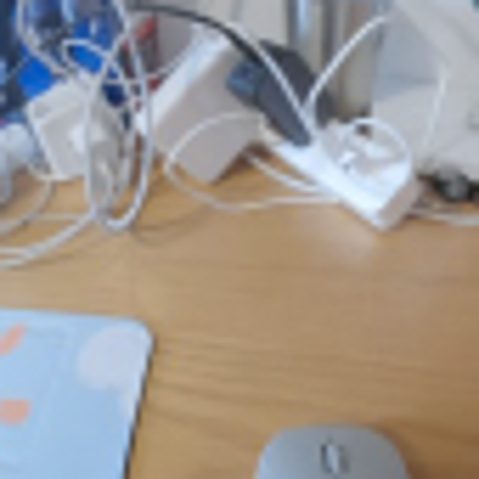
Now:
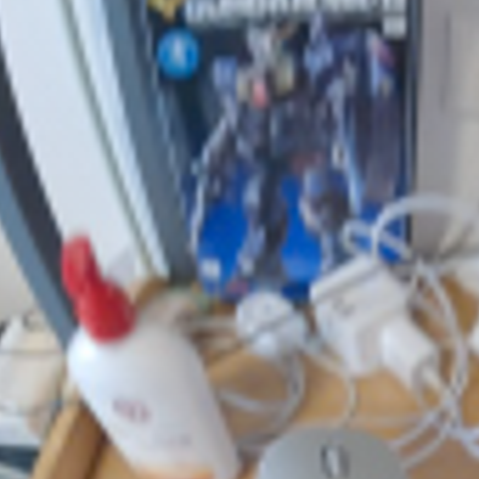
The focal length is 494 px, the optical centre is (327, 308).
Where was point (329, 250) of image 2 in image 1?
[57, 70]
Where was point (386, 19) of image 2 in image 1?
out of view
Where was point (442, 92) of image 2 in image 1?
out of view
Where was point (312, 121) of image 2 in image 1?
out of view
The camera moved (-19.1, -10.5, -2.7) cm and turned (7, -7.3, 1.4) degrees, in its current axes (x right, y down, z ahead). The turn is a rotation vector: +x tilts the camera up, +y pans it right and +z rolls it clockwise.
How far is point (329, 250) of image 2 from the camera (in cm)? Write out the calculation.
Match in image 1: (57, 70)
Lens distortion: too large to triangulate
Estimated depth ≈ 40.8 cm
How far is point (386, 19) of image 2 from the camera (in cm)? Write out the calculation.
Match in image 1: out of view, so can't triangulate
Estimated depth ≈ 27.6 cm
